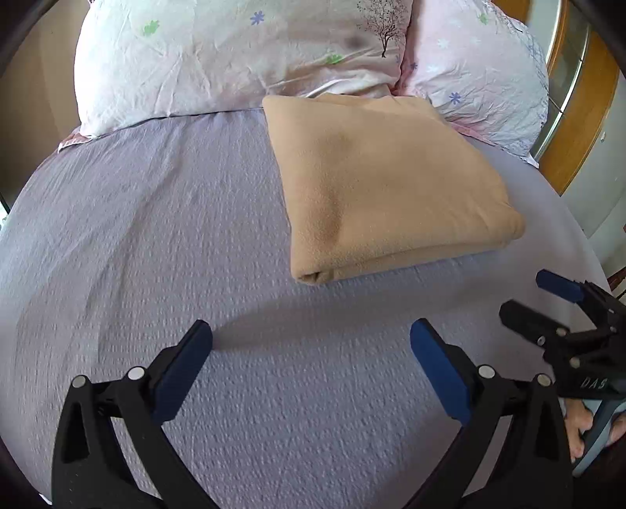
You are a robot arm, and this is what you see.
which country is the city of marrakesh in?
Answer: morocco
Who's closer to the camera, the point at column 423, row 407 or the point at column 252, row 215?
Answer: the point at column 423, row 407
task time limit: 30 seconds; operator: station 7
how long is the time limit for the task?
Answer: the time limit is 30 seconds.
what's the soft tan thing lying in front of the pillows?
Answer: a folded cloth or blanket
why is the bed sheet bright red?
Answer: the sheet isn't red, it's a pale lilac-grey.
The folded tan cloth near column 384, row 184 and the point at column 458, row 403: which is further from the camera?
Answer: the folded tan cloth near column 384, row 184
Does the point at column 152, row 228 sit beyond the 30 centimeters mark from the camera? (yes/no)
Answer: no
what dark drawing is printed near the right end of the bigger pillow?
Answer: a bare tree
